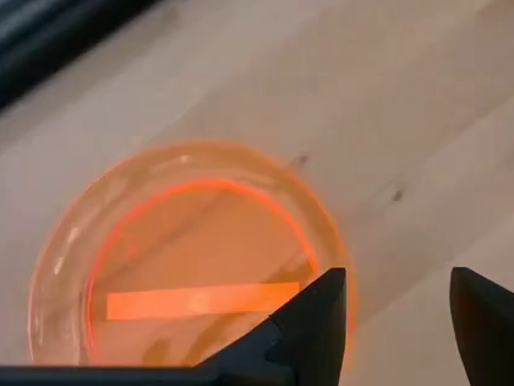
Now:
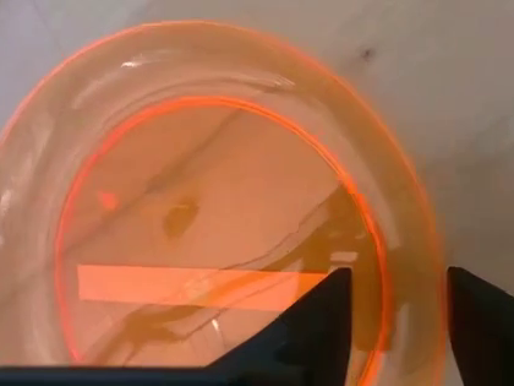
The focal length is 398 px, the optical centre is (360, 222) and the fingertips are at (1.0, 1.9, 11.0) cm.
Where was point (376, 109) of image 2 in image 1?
[309, 187]
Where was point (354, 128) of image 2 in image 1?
[297, 198]
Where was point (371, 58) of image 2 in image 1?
[306, 161]
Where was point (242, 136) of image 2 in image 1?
[230, 205]
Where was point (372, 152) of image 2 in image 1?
[308, 211]
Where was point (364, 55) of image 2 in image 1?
[301, 159]
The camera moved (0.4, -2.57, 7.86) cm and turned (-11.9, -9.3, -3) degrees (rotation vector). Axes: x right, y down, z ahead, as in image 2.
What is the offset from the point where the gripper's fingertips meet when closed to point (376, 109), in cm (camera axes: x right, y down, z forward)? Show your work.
Same point in image 1: (309, 187)
Lens distortion: small
Corrected for the turn = (309, 187) rotated by (11.9, 9.3, 3) degrees = (378, 100)
Disparity in y = 100 - 109 = -9 px, too small to triangulate
Depth by eye ≈ 10.6 cm
Right of the camera = (x - centre x) × depth / focal length = (376 - 360) × 10.6 / 398 = 0.4 cm
Down from the camera = (y - centre y) × depth / focal length = (109 - 222) × 10.6 / 398 = -3.0 cm
From the fingertips = (right, down, depth) - fingertips = (0.4, -3.0, 10.6) - (1.0, 1.9, 11.0) = (-0.6, -4.9, -0.4) cm
Would the fingertips close on that exact spot? no
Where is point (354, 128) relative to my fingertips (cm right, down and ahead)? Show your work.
Same point in image 1: (297, 198)
Lens distortion: small, but the shift is too small to rely on once the turn is undone
Depth by eye ≈ 10.6 cm
Right of the camera = (x - centre x) × depth / focal length = (354 - 360) × 10.6 / 398 = -0.2 cm
Down from the camera = (y - centre y) × depth / focal length = (128 - 222) × 10.6 / 398 = -2.5 cm
From the fingertips = (right, down, depth) - fingertips = (-0.2, -2.5, 10.6) - (1.0, 1.9, 11.0) = (-1.2, -4.4, -0.4) cm
Would the fingertips close on that exact spot? no
